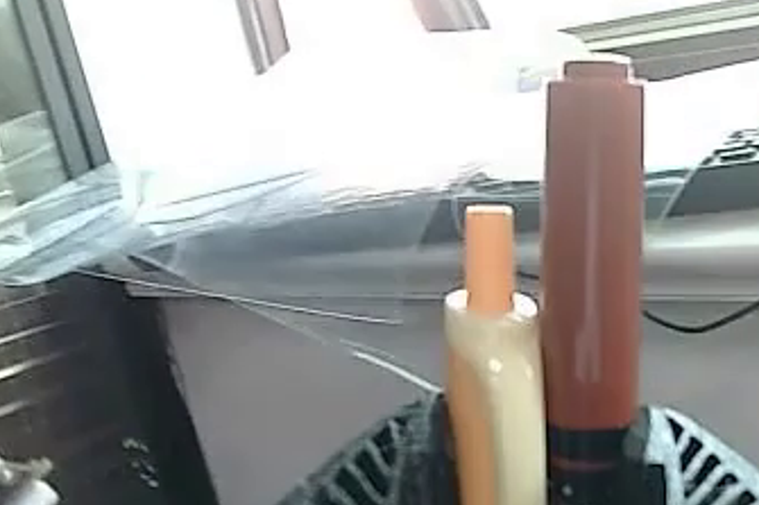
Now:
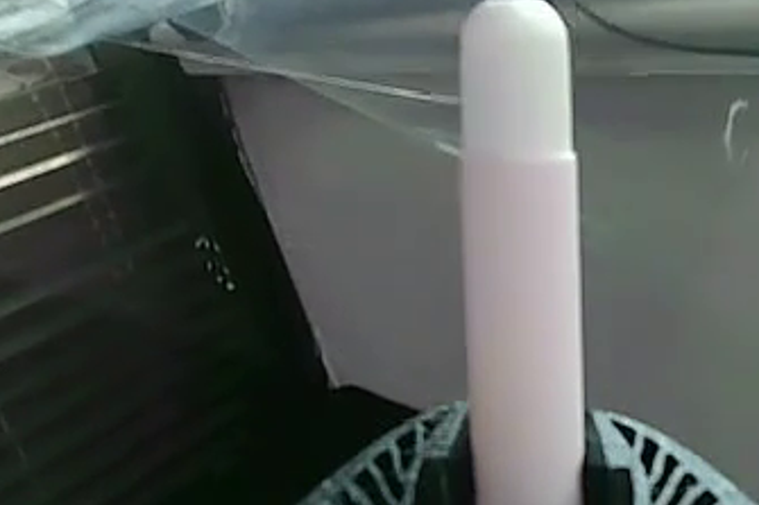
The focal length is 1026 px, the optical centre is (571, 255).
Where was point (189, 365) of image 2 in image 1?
out of view
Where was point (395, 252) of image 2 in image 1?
[313, 452]
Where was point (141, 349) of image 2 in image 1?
out of view
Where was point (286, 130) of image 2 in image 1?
[219, 343]
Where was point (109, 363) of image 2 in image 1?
out of view
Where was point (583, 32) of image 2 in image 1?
hidden
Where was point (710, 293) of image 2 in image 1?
hidden
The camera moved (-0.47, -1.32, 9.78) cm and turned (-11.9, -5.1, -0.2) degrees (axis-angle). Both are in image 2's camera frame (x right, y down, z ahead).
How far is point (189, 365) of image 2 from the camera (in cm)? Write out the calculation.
Match in image 1: out of view, so can't triangulate
Depth by eye ≈ 72.3 cm
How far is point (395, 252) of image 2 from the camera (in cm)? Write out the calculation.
Match in image 1: (313, 452)
Lens distortion: small
With the camera's turn undone = (313, 452) rotated by (11.9, 5.1, 0.2) degrees = (412, 234)
Parallax in y = 234 - 252 = -18 px
Pixels from centre = 234 - 255 = -21 px
Depth = (focal length * move down - pixels from centre * move ahead) / parallax = (1026 * (-1.32) - (-21) * 9.78) / (-18) = (-1354.32 - (-205.38)) / (-18) = -1148.94 / (-18) = 63.8 cm
